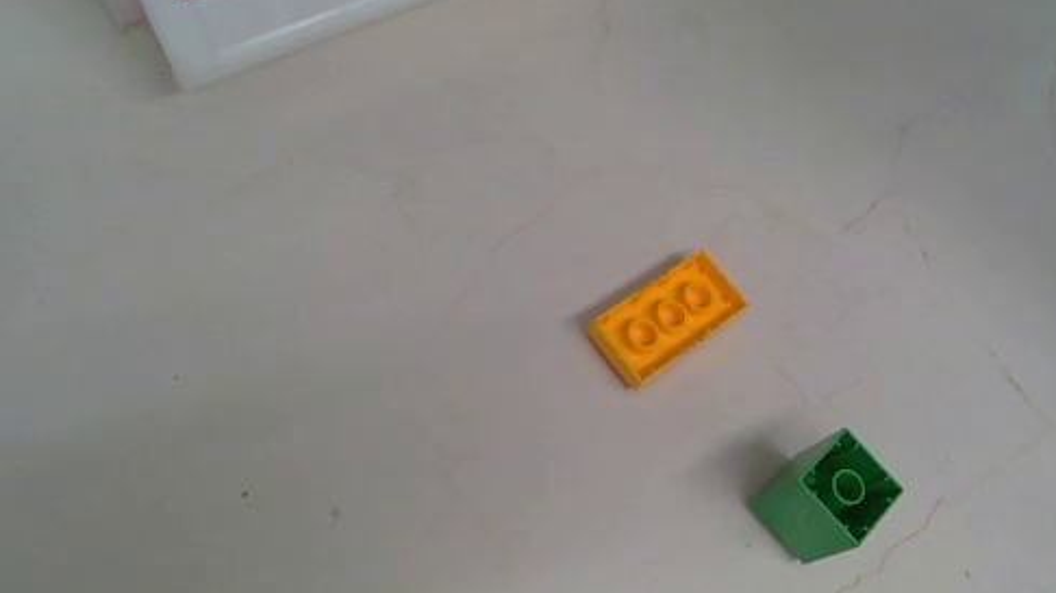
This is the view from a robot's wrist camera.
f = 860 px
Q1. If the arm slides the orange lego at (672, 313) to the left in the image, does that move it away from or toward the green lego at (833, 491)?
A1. Away from.

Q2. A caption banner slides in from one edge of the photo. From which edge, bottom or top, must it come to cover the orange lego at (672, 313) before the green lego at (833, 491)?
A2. Top.

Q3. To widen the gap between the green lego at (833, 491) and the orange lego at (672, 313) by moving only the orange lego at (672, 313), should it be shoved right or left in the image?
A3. Left.

